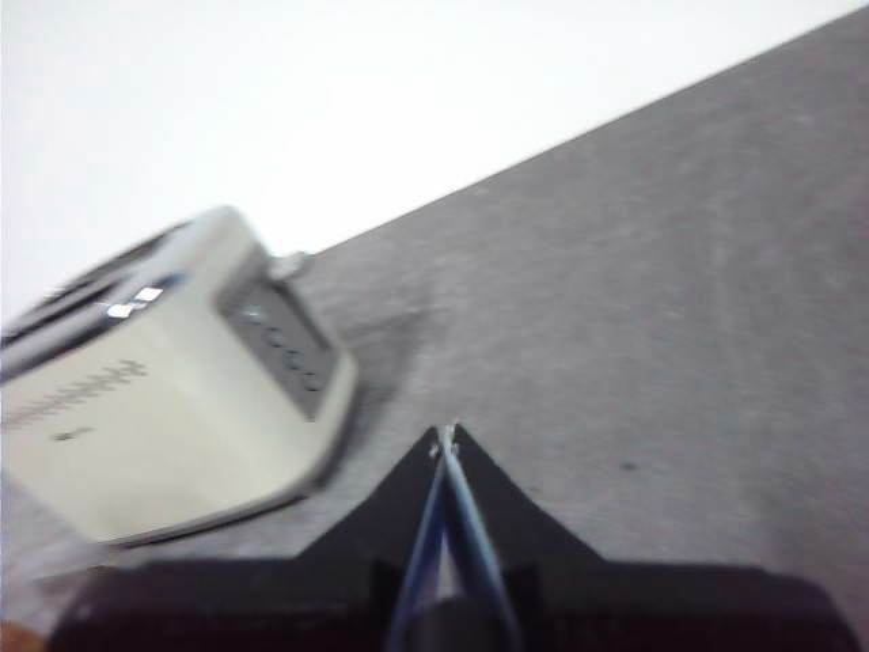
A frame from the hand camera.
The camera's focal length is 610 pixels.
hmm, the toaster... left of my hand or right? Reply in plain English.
Left, judging by the image.
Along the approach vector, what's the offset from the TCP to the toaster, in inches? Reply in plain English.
Approximately 8.9in.
